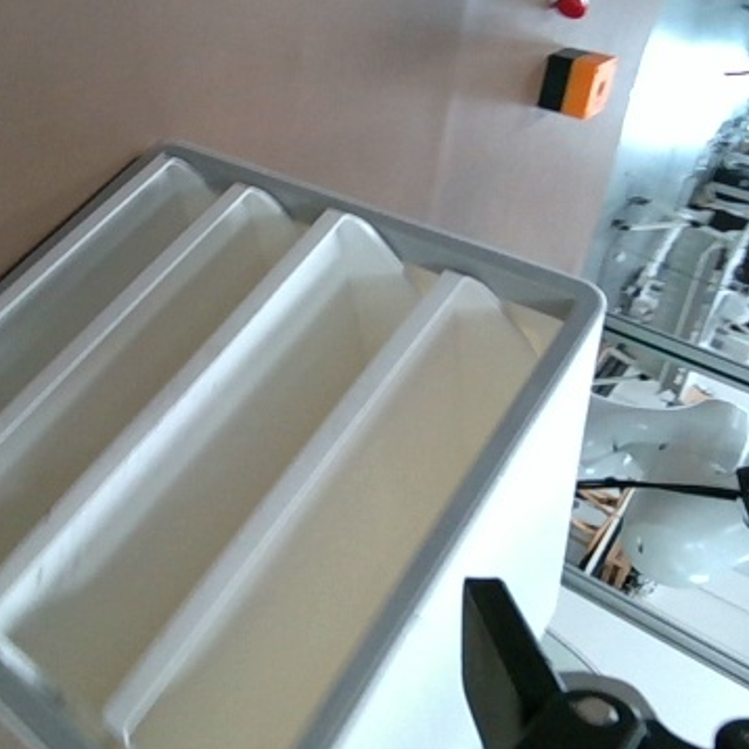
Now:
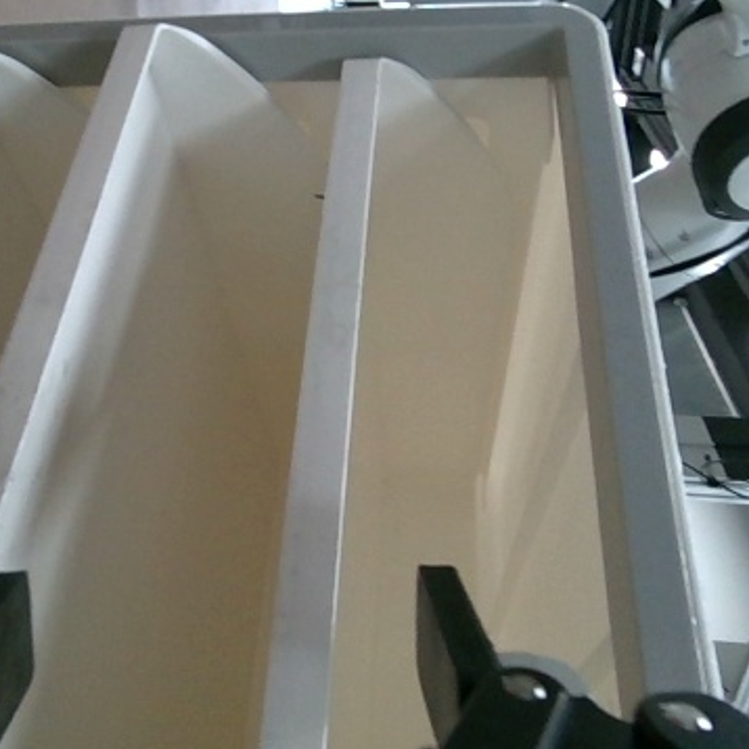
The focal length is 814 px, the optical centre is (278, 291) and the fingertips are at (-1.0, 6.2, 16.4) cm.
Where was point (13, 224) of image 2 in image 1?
[243, 286]
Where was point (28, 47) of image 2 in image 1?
[284, 194]
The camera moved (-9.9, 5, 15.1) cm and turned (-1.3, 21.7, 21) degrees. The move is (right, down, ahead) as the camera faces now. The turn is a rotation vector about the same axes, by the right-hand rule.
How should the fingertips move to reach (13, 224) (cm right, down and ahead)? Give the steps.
Match in image 1: (243, 286)
Lens distortion: small
Corrected for the turn = (243, 286) rotated by (1.3, -21.7, -21) degrees = (-83, 341)
Parallax in y = 341 - 224 = 117 px
Pixels from centre = 341 - 291 = 50 px
Depth = (focal length × move down - pixels from centre × move ahead) / parallax = (814 × 5 - 50 × 15.1) / 117 = (4070 - 755) / 117 = 3315 / 117 = 28.3 cm
Right of the camera = (x - centre x) × depth / focal length = (13 - 278) × 28.3 / 814 = -9.2 cm
Down from the camera = (y - centre y) × depth / focal length = (224 - 291) × 28.3 / 814 = -2.3 cm
Offset = (right, down, depth) - fingertips = (-9.2, -2.3, 28.3) - (-1.0, 6.2, 16.4) = (-8.2, -8.5, 11.9) cm
If I closed now, would that point be between the fingertips? no
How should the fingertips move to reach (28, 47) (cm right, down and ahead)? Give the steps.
Match in image 1: (284, 194)
Lens distortion: small
Corrected for the turn = (284, 194) rotated by (1.3, -21.7, -21) degrees = (-76, 231)
Parallax in y = 231 - 47 = 184 px
Pixels from centre = 231 - 291 = -60 px
Depth = (focal length × move down - pixels from centre × move ahead) / parallax = (814 × 5 - (-60) × 15.1) / 184 = (4070 - (-906)) / 184 = 4976 / 184 = 27.0 cm
Right of the camera = (x - centre x) × depth / focal length = (28 - 278) × 27.0 / 814 = -8.3 cm
Down from the camera = (y - centre y) × depth / focal length = (47 - 291) × 27.0 / 814 = -8.1 cm
Offset = (right, down, depth) - fingertips = (-8.3, -8.1, 27.0) - (-1.0, 6.2, 16.4) = (-7.3, -14.3, 10.6) cm
If I closed now, would that point be between the fingertips? no
